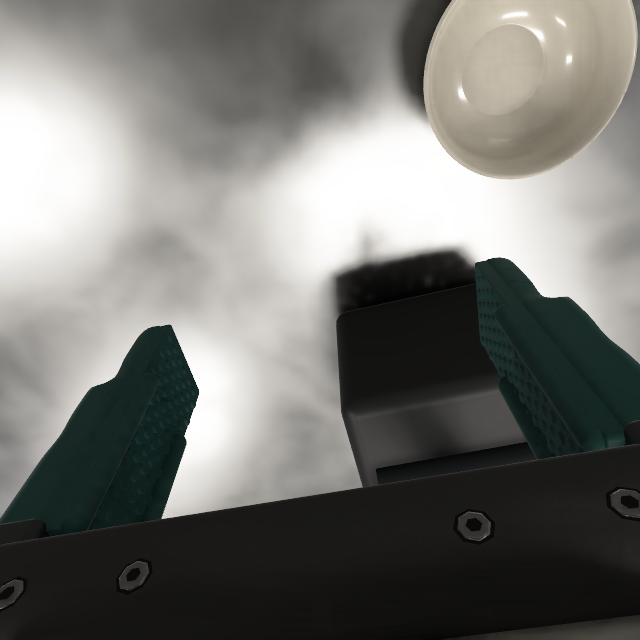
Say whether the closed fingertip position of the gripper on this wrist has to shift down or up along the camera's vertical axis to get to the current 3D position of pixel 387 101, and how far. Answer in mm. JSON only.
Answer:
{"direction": "up", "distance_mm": 117}

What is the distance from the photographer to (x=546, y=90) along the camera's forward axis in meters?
0.24

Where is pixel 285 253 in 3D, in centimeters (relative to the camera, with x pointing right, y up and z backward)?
(-2.1, 4.0, -28.9)

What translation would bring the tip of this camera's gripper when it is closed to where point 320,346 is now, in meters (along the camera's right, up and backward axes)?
(-0.002, -0.014, -0.168)

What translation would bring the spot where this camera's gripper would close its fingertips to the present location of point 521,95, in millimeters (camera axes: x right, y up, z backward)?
(99, 117, -88)

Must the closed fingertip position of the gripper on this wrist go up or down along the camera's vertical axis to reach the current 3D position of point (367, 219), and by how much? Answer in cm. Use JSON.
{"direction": "up", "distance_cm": 6.2}

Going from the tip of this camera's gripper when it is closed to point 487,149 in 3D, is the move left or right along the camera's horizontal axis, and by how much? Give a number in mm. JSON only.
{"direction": "right", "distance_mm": 83}

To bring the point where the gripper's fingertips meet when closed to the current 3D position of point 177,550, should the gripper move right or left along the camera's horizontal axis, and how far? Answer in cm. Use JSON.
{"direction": "left", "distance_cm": 2.1}

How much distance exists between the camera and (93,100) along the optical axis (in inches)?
9.80

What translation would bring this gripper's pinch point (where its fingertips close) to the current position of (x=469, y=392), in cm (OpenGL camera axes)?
(6.5, -2.9, -6.3)

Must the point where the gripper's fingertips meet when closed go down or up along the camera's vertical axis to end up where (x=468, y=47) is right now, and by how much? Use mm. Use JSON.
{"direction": "up", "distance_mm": 135}

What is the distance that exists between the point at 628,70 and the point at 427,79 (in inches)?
3.40

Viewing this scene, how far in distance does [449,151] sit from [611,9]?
8.5 cm

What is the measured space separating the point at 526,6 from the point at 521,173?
0.246 ft

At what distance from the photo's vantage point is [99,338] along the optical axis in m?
0.32

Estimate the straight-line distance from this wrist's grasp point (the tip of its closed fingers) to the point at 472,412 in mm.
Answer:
103

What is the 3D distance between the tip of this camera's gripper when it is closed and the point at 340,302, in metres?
0.15

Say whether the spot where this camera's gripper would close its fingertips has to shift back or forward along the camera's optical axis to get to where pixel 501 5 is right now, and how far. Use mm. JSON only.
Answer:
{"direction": "forward", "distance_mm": 67}

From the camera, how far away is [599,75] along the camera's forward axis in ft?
0.72

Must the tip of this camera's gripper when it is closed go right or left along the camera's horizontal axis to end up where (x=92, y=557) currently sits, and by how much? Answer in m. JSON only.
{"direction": "left", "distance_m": 0.033}
